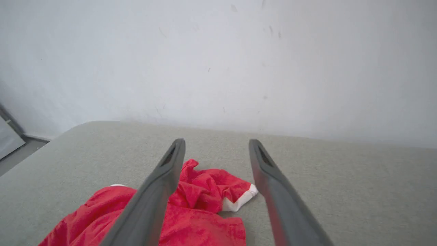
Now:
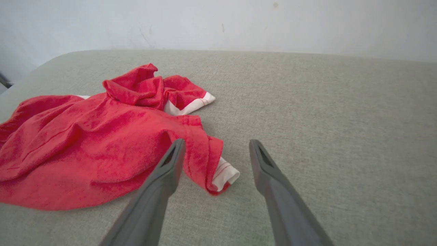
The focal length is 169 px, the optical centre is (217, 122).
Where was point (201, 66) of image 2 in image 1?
[206, 150]
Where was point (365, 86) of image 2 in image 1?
[341, 177]
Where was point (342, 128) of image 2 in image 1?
[320, 222]
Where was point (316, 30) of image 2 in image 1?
[301, 115]
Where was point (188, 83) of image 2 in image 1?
[195, 172]
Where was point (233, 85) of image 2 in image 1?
[232, 173]
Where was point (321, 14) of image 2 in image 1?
[303, 104]
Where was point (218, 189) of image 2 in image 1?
out of view
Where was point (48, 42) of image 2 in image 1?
[72, 107]
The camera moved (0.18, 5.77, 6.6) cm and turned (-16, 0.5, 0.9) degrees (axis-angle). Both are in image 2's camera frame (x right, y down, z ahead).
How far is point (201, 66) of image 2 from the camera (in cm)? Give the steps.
Match in image 1: (206, 150)
Lens distortion: small
Corrected for the turn = (206, 150) rotated by (16, -0.5, -0.9) degrees = (205, 103)
Disparity in y = 103 - 66 = 37 px
Pixels from centre = 103 - 122 = -19 px
Depth = (focal length · move down - pixels from centre · move ahead) / disparity = (169 · 5.77 - (-19) · 6.6) / 37 = (975.13 - (-125.4)) / 37 = 1100.53 / 37 = 29.7 cm
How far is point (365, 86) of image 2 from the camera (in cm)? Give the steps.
Match in image 1: (341, 177)
Lens distortion: too large to triangulate
Estimated depth ≈ 21.6 cm
